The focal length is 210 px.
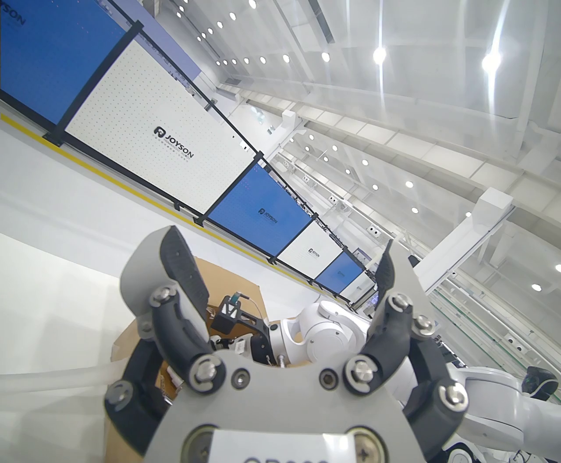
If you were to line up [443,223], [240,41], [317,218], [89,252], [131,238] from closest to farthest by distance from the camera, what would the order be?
[89,252]
[131,238]
[317,218]
[443,223]
[240,41]

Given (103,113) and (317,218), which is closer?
(103,113)

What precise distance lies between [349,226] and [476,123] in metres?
5.061

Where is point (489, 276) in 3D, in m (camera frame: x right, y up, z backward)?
(7.766, -1.716, -7.498)

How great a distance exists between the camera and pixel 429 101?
21.133 ft

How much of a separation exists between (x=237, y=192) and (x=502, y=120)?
7648 mm

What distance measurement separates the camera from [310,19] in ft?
21.644

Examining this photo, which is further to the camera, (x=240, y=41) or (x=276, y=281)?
(x=240, y=41)

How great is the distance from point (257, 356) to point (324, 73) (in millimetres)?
10421

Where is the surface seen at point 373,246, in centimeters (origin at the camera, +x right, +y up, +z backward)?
(328.8, -54.7, -779.8)

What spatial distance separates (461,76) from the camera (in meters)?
5.313

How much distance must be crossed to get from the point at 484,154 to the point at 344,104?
17.319ft

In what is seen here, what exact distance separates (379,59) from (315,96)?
3.235 meters

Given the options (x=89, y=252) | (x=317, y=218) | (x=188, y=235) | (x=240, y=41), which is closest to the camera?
(x=89, y=252)

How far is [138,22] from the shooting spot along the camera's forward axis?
143.8 centimetres

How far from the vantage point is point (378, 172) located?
8.873 metres

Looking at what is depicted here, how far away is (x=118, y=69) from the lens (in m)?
1.553

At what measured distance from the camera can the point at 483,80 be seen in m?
4.989

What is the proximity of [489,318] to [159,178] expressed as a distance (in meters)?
10.702

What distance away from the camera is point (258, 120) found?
9.232 m

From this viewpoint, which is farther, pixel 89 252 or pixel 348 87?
pixel 348 87

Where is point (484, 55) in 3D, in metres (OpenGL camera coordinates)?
(4.954, 4.418, -4.545)

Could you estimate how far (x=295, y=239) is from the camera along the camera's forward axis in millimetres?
3679
